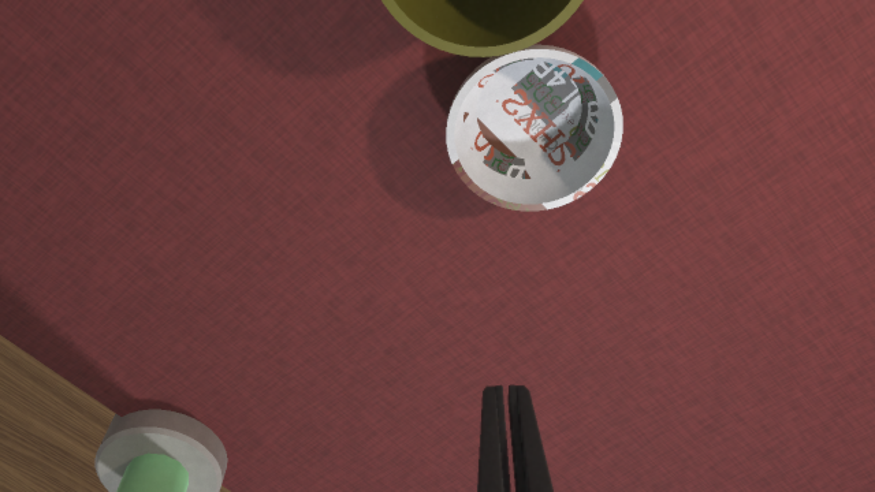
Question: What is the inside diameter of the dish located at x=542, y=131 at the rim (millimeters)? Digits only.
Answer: 82

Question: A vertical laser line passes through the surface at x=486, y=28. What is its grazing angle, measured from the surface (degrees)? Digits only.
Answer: 4

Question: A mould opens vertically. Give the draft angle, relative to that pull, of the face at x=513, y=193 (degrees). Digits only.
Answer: 11

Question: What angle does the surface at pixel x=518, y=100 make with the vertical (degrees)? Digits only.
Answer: 90

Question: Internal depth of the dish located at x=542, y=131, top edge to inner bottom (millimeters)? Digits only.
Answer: 32

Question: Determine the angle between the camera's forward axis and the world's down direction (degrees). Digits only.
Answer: 32

